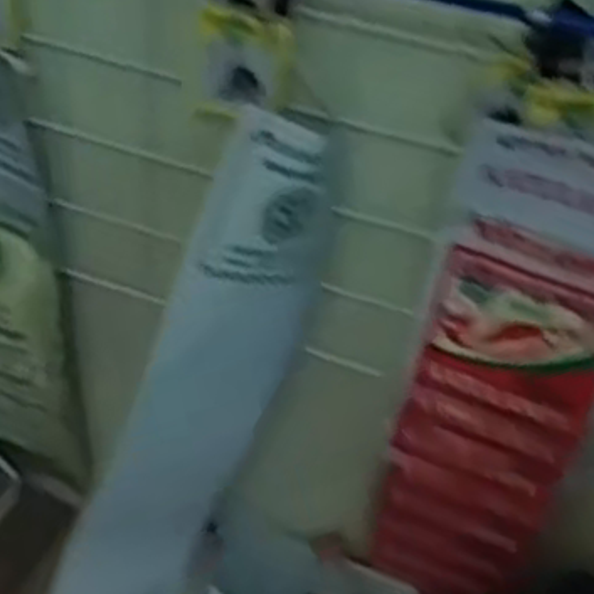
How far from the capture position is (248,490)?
83.2 centimetres

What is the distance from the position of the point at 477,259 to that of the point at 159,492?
0.277 metres

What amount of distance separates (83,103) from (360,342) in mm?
233

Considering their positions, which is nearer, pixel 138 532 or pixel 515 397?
pixel 515 397

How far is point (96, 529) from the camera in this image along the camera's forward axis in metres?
0.778

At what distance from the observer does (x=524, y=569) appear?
78.3cm

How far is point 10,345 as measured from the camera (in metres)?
0.762

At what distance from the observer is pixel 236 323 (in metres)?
0.685

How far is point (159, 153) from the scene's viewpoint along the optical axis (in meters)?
0.699

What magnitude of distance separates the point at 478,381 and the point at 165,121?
0.239 metres

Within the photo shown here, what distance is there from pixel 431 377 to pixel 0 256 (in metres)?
0.292

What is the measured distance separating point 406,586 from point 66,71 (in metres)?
0.433

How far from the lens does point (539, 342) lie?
639 mm

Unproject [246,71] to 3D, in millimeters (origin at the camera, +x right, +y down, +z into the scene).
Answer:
(-27, -119, 604)

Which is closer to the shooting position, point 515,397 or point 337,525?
point 515,397

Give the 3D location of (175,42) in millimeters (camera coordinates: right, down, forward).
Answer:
(-67, -141, 629)

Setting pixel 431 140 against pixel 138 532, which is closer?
pixel 431 140

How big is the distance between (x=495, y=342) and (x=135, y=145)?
9.64 inches

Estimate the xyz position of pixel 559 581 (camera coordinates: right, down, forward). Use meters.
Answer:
(0.171, 0.186, 0.779)

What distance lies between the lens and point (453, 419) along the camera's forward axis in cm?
69.9

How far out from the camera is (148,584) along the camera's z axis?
81.1 centimetres
